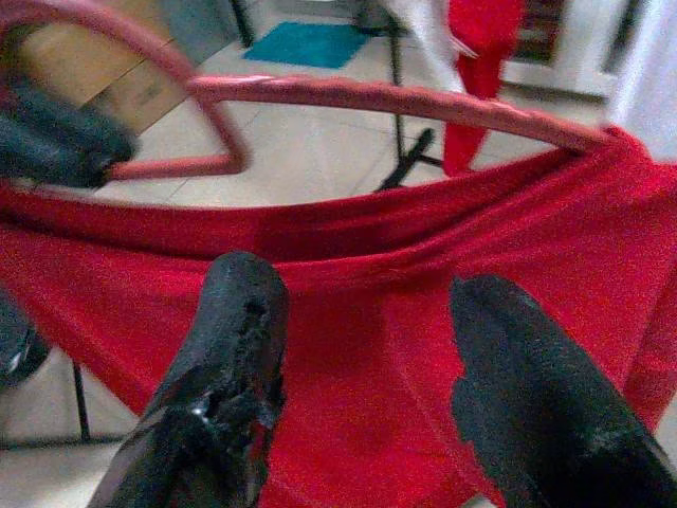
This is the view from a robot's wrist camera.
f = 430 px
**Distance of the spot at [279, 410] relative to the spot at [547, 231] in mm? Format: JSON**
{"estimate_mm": 108}

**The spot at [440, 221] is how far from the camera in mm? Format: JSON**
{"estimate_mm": 137}

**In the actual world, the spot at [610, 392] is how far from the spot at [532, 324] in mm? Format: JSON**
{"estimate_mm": 16}

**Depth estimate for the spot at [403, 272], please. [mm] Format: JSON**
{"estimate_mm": 142}

